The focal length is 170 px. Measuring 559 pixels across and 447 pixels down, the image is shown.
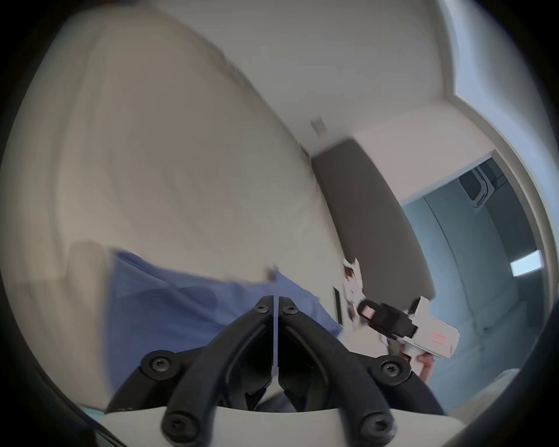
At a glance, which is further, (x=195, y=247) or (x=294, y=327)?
(x=195, y=247)

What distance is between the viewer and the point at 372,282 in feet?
2.903

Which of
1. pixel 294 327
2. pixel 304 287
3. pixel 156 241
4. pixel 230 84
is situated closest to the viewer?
pixel 294 327

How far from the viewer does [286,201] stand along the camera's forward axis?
613mm

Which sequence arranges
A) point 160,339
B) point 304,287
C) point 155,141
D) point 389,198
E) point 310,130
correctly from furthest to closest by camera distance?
1. point 310,130
2. point 389,198
3. point 304,287
4. point 155,141
5. point 160,339

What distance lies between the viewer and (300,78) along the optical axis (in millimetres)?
917

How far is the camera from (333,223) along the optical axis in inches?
48.75

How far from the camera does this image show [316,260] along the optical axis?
0.639m

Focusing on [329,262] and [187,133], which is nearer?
[187,133]

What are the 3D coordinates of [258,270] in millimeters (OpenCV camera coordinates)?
(-44, 93, 324)

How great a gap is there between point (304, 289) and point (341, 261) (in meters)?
0.639

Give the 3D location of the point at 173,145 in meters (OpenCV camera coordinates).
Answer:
(-0.194, -0.145, 0.242)

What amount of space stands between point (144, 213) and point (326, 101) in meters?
1.480

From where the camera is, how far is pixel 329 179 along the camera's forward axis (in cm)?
136.3

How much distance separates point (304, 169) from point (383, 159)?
0.705 metres

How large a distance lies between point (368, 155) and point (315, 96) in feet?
2.247

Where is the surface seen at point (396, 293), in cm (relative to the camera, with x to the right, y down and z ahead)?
(69.2, 41.2, 77.4)

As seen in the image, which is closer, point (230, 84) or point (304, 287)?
point (304, 287)

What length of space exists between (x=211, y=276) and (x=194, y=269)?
0.095ft

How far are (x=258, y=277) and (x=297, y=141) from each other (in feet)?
4.720

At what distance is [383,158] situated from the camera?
117.9 centimetres

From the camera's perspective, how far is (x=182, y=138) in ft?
0.868

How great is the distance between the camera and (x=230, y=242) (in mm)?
289
